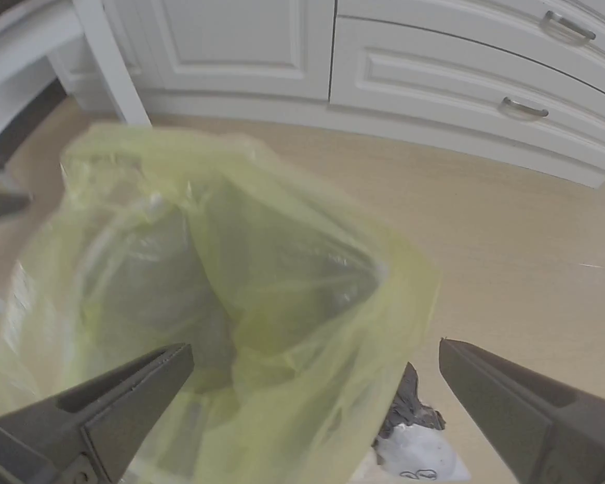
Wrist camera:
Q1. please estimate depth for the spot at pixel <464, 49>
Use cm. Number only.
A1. 34.4

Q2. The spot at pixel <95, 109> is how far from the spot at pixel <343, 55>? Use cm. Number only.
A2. 76.5

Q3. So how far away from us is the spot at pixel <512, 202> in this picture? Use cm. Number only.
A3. 48.9

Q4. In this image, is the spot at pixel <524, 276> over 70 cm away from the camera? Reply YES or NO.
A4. NO

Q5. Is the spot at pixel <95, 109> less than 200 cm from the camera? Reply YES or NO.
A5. YES

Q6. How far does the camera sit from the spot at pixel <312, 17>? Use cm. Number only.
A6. 36.1

